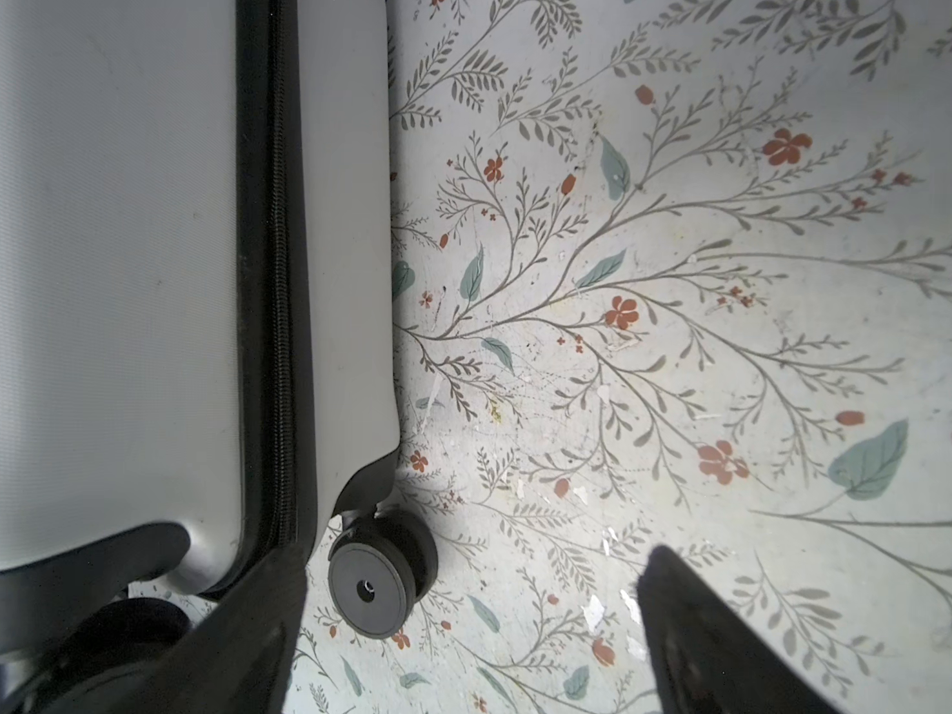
The wheel @ column 382, row 556 has a width of 0.061 m.
